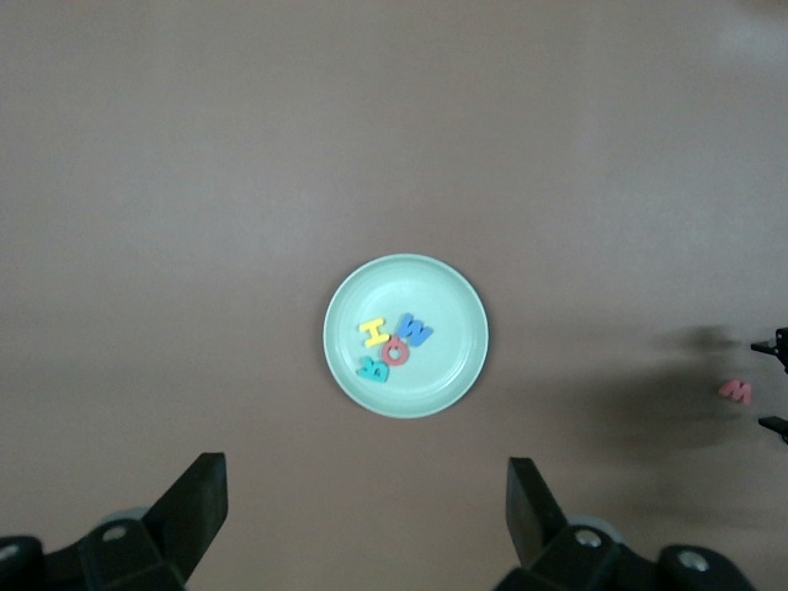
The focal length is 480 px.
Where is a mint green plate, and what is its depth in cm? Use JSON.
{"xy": [461, 368], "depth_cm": 59.0}
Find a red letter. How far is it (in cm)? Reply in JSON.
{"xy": [734, 390], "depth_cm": 58.6}
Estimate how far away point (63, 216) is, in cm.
60.6
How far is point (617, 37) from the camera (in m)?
0.57
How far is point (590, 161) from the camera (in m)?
0.58
